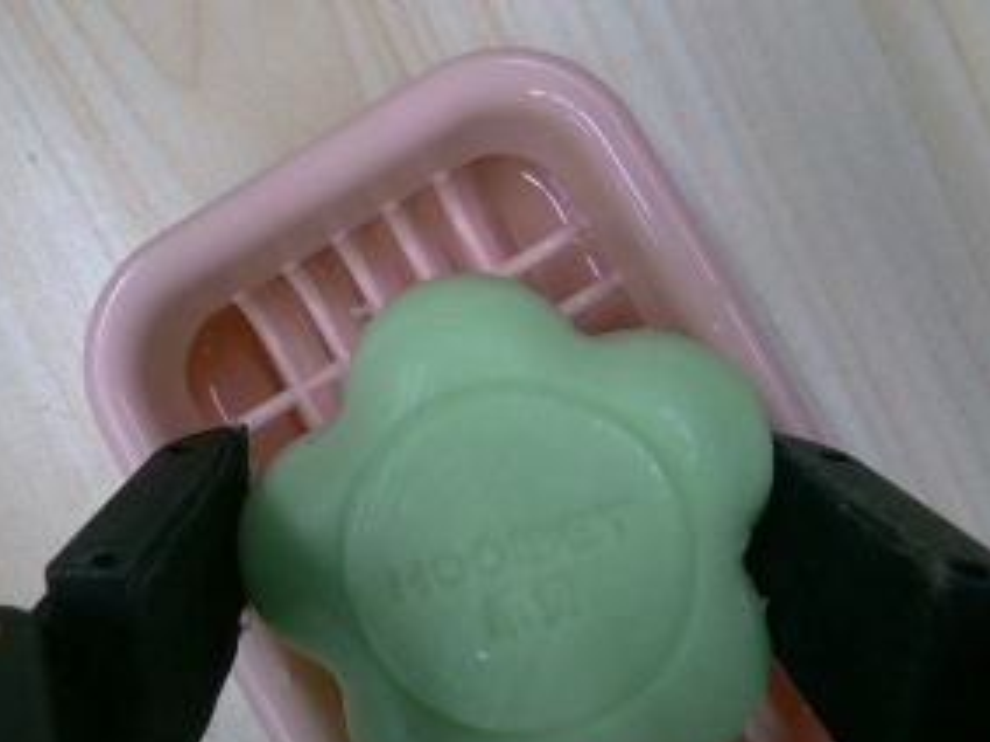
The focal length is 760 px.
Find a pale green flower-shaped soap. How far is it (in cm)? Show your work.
Position in the image: (495, 533)
Opposite edges: (242, 545), (739, 554)
Apparent span = √((739 - 242)² + (554 - 545)²) = 497 px
Real span ≈ 4.8 cm
Depth = focal length × real span / apparent span = 760 × 4.8 / 497 = 7.3 cm
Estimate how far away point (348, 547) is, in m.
0.070
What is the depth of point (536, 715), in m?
0.068
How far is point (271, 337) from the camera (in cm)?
12.4
